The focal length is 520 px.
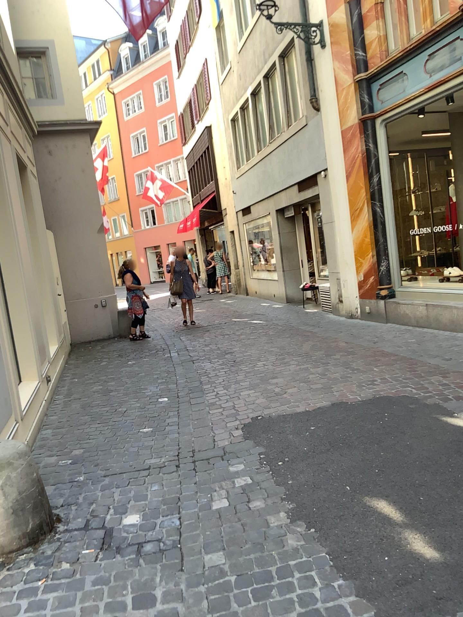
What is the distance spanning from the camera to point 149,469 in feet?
10.9

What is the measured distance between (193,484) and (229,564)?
2.75 ft

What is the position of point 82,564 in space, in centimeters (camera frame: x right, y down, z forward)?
(-69, 117, 236)

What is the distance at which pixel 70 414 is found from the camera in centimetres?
472

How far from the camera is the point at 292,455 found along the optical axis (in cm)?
325

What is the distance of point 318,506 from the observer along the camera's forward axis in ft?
8.50

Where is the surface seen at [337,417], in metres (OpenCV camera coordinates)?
(0.77, 0.81, 3.80)

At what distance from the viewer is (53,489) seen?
3.16 meters

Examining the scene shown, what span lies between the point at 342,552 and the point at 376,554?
14 centimetres

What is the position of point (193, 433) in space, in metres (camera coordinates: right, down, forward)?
(-0.30, 0.97, 3.93)

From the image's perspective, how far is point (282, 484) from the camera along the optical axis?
114 inches

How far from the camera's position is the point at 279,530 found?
2.44 m

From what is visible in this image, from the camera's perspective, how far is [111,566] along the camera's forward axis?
7.63 feet

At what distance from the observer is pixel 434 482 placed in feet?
8.75

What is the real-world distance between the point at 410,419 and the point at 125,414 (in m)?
2.41
